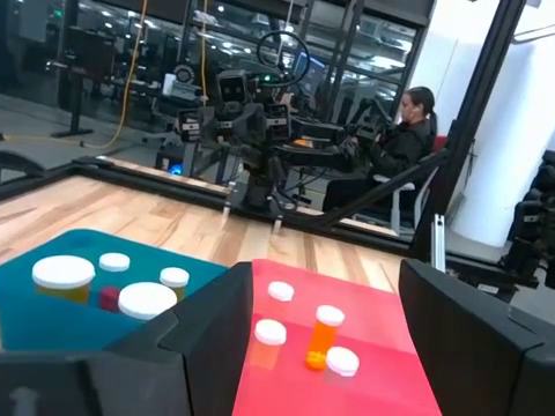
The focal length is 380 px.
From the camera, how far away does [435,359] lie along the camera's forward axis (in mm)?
83

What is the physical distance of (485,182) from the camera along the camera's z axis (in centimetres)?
406.1

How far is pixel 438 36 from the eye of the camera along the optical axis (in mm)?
3673

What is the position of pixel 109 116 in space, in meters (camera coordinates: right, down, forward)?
(-1.687, -0.923, 3.811)

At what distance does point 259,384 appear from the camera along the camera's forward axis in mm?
338

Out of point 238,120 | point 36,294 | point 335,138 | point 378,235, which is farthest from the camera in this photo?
point 378,235

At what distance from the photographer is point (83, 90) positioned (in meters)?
3.78

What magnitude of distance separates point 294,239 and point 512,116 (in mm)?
4065

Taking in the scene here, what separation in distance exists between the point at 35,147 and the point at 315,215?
341.4cm

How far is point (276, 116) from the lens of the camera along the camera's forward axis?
613mm

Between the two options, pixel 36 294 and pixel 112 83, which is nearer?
pixel 36 294

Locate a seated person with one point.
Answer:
(408, 127)

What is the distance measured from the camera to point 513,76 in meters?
3.80

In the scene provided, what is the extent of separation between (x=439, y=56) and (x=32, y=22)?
13.138 feet

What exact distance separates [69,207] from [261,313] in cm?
38.2

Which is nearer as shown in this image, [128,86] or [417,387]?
[417,387]

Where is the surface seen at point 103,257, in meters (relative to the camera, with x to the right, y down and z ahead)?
(-0.166, 0.047, 0.361)

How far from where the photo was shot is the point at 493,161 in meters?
3.98
